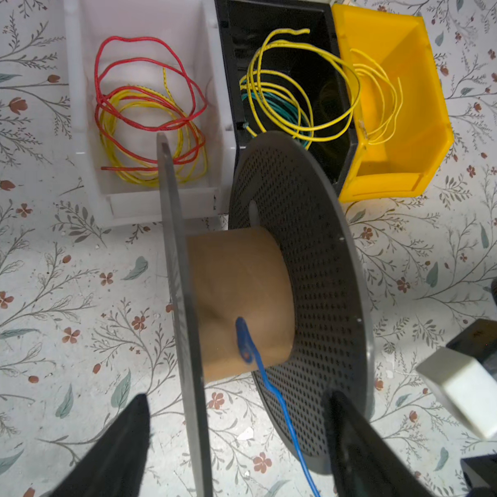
Moving forward 50 cm along where it's aimed, does the hand stay short of the yellow bin at pixel 415,149?
no

What's the horizontal offset of the white bin at pixel 180,21 from the tool tip in this view in centimeters? Count right as positive.
-5

How far does the yellow bin at pixel 415,149 sit to either side of the jaws in centimeters? Positive means right.
+22

Vertical offset of the black bin at pixel 249,19 w.r.t. gripper axis, gripper frame. Measure in centimeters. Use signs: + is up.
+15

How much distance separates the camera from the black bin at pixel 249,19 in centimeters?
27

Looking at the image, is the black bin at pixel 249,19 situated on the gripper's left or right?
right

Looking at the wrist camera feed, what's the up/down separation between the yellow bin at pixel 415,149 and the gripper's pointing line in centimeters? Count up as positive.
+4

